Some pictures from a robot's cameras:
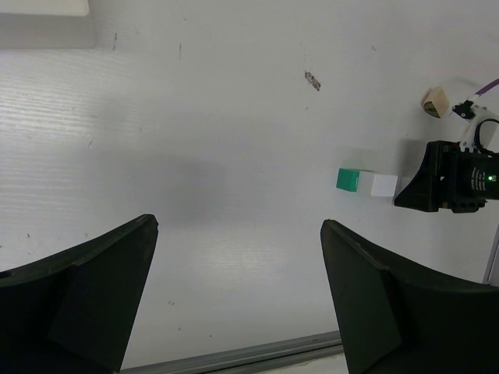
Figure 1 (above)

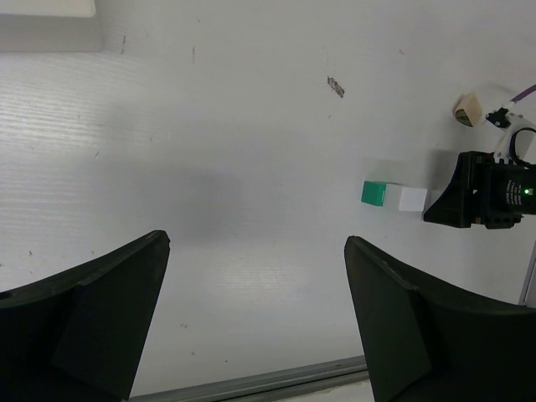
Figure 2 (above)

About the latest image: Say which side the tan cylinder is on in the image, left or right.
right
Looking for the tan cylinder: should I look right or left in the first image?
right
